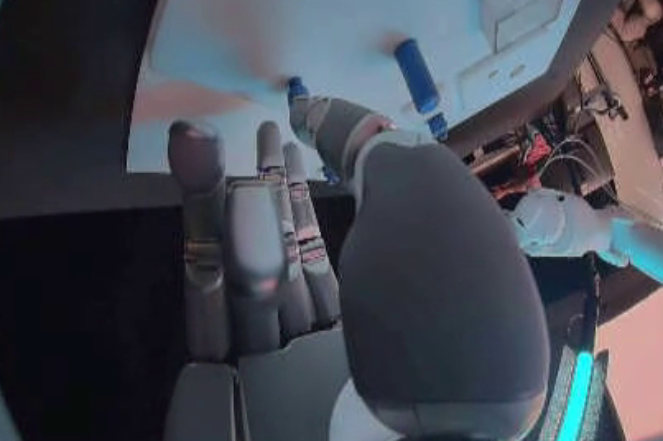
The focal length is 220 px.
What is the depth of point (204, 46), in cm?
8.2
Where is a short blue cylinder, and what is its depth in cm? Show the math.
Location: (423, 92)
Endpoints: (404, 43), (431, 110)
Size in the image = √((431 - 404)² + (110 - 43)²) = 72 px
Actual size ≈ 3.9 cm
Distance = focal length · actual size / size in the image = 220 · 3.9 / 72 = 11.9 cm
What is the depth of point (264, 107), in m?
0.137
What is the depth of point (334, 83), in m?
0.145
